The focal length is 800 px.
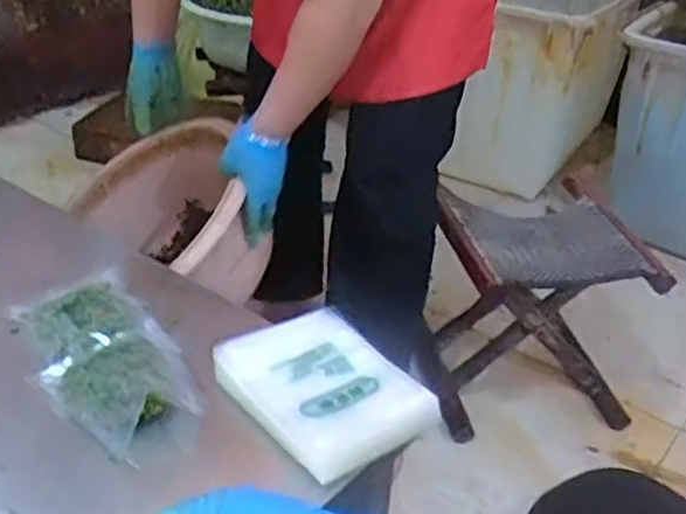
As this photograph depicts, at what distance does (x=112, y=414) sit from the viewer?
54.7 cm

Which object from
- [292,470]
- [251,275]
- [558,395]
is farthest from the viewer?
[558,395]

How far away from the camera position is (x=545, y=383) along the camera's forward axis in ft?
4.37

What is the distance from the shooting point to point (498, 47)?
164.6 centimetres

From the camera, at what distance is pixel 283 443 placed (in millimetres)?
552

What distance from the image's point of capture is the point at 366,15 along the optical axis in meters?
0.90

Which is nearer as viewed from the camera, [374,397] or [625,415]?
[374,397]

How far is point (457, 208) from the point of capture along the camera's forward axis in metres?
1.20

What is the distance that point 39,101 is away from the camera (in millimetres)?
2093

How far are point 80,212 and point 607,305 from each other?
37.06 inches

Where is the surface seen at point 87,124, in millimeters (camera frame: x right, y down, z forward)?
(-572, -297, 1796)

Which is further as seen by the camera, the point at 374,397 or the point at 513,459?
the point at 513,459

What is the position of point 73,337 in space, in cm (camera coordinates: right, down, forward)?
(-21.2, 6.3, 63.1)

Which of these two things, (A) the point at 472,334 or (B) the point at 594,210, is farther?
(A) the point at 472,334

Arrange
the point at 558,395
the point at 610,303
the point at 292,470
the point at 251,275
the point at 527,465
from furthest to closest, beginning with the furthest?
1. the point at 610,303
2. the point at 558,395
3. the point at 527,465
4. the point at 251,275
5. the point at 292,470

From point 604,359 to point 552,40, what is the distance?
66.8 centimetres

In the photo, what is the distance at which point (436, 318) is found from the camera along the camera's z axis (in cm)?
142.6

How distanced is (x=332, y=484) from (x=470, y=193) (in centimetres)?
143.9

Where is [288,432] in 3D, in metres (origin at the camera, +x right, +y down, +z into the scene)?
(-0.038, 0.122, 0.553)

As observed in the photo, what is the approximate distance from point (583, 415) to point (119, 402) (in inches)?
35.59

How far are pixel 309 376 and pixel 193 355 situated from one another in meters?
0.10

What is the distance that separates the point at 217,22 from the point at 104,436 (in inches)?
39.77

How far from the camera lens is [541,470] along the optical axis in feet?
3.83
